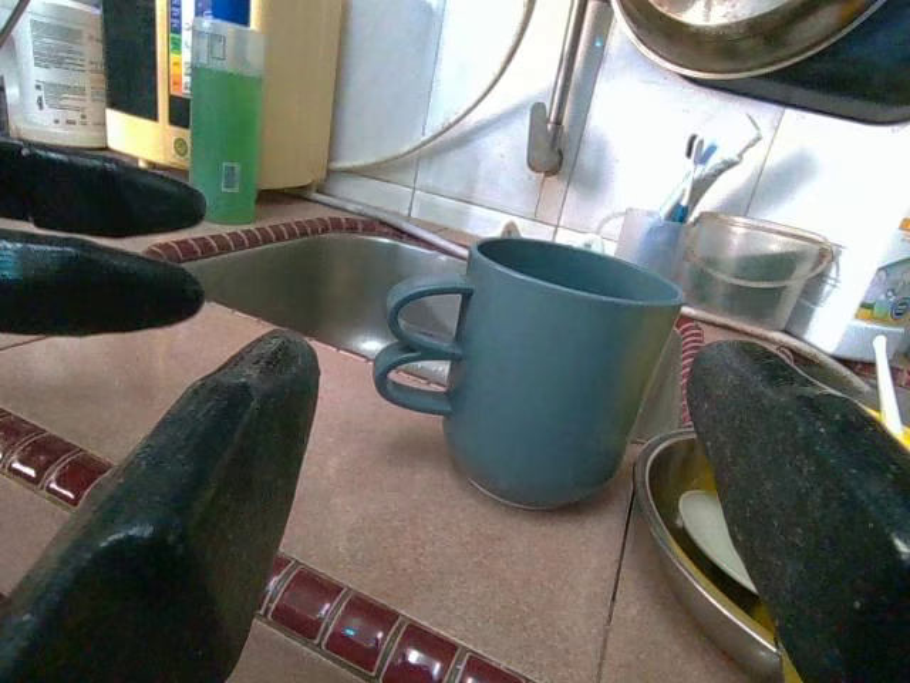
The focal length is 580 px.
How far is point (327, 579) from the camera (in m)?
0.185
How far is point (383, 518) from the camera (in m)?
0.215
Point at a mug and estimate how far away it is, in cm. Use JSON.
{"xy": [563, 327], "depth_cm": 19.4}
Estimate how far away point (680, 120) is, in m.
0.613
